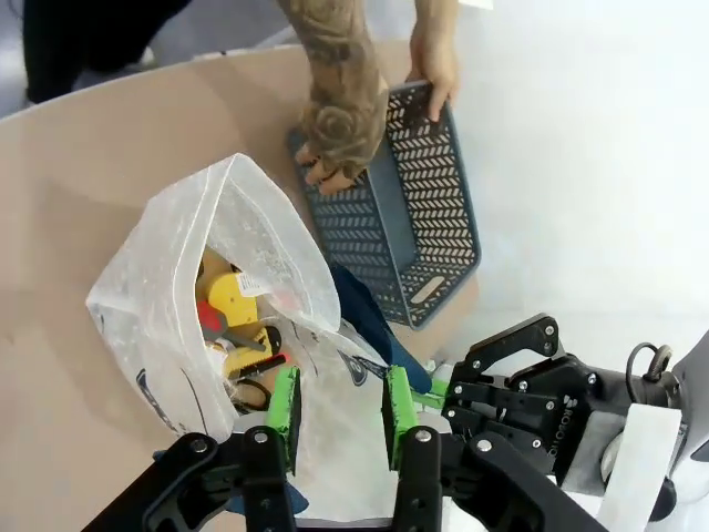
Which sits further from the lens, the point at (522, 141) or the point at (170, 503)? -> The point at (522, 141).
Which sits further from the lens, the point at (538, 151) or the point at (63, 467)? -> The point at (538, 151).
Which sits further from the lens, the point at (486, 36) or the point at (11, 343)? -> The point at (486, 36).
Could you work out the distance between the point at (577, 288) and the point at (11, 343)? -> Roughly 163.0 cm.
